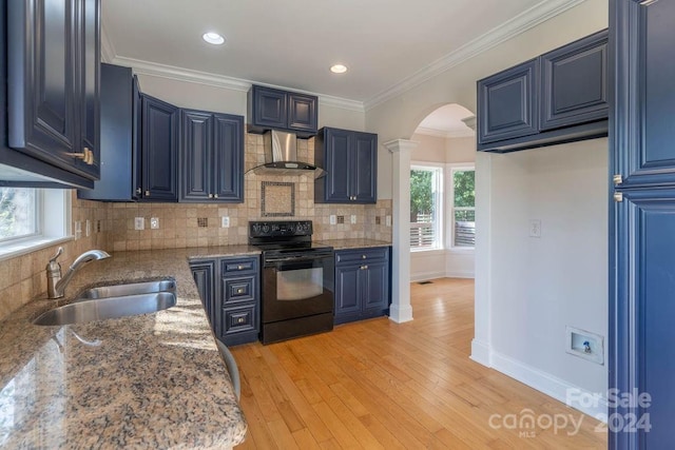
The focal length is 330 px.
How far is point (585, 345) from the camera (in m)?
2.113
